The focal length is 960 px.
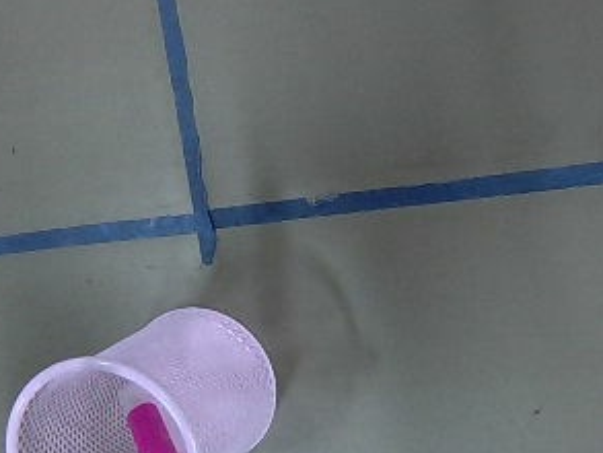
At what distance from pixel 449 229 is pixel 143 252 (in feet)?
0.522

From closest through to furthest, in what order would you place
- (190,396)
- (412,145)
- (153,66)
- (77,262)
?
(190,396) → (412,145) → (153,66) → (77,262)

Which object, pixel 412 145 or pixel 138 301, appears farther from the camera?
pixel 138 301

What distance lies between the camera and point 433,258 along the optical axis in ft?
1.467

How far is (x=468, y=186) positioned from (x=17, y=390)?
27.4 cm

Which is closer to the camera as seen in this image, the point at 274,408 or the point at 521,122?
the point at 521,122

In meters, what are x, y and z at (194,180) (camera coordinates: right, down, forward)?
(-0.052, -0.023, 0.481)

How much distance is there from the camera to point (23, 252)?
20.51 inches

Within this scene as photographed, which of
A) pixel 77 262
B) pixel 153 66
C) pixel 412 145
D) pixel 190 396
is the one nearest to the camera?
pixel 190 396

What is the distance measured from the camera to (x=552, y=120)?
0.417 meters

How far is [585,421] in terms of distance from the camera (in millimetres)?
436

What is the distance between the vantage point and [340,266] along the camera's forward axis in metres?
0.463

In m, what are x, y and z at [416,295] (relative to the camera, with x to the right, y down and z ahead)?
(0.055, 0.033, 0.453)

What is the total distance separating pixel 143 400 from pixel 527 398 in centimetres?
18.1

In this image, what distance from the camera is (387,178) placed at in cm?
44.8

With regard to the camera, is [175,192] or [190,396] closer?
[190,396]

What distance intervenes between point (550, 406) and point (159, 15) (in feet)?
0.867

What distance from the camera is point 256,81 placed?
0.461 m

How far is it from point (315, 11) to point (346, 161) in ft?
0.233

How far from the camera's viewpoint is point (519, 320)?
1.439 ft

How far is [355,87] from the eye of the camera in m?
0.445

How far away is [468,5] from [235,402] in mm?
207

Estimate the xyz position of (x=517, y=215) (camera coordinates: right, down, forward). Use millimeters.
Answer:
(99, -5, 430)
